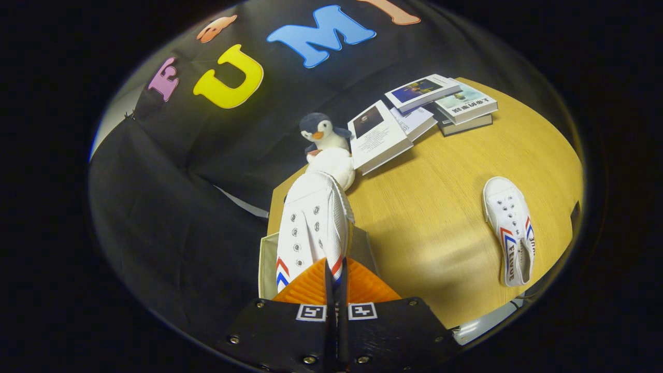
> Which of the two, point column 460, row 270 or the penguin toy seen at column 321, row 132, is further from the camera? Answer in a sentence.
For point column 460, row 270 versus the penguin toy seen at column 321, row 132, the deeper object is the penguin toy seen at column 321, row 132.
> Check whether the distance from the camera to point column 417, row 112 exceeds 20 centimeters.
Yes.
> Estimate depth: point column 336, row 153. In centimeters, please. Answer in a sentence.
Along the camera's viewing axis, point column 336, row 153 is 46.3 centimeters out.
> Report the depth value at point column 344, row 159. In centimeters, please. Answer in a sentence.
From the lens, point column 344, row 159 is about 45.2 centimeters away.
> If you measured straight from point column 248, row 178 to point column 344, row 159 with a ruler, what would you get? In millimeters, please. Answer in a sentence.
Point column 344, row 159 lies at a distance from point column 248, row 178 of about 681 millimeters.
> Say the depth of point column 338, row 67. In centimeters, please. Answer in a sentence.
Measured from the camera, point column 338, row 67 is 49.3 centimeters away.
